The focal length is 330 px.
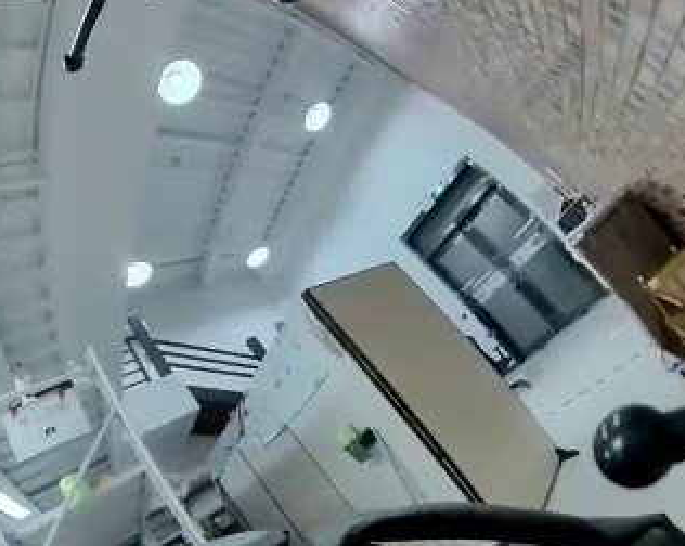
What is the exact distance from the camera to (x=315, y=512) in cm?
171.0

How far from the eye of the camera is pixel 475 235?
13.916 feet

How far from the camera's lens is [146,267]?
4.557m

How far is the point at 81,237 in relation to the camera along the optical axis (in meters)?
1.301

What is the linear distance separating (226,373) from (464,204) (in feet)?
12.360

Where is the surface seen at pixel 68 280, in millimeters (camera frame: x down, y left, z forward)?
(-47, 1350, 1353)

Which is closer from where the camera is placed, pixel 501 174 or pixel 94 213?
pixel 94 213

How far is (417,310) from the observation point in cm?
181.4

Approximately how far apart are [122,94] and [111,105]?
57mm

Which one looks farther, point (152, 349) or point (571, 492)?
point (152, 349)

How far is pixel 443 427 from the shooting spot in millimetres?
1267

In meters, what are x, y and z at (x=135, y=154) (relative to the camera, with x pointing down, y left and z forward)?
(-0.555, 0.864, 1.295)

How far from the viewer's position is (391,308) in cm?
172.1

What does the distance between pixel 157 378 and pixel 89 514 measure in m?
2.569

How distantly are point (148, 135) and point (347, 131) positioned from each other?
4301 mm

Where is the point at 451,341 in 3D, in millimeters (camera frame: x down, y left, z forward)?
(358, -613, 1758)

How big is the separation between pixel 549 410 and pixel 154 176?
16.596 ft

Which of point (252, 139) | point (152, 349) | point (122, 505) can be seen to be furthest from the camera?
point (252, 139)

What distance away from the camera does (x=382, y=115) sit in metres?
4.829

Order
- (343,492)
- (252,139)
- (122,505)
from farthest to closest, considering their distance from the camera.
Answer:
1. (252,139)
2. (343,492)
3. (122,505)

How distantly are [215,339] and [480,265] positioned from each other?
3.864 metres

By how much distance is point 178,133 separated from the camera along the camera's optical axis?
13.102 feet

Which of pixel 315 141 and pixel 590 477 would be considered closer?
pixel 590 477
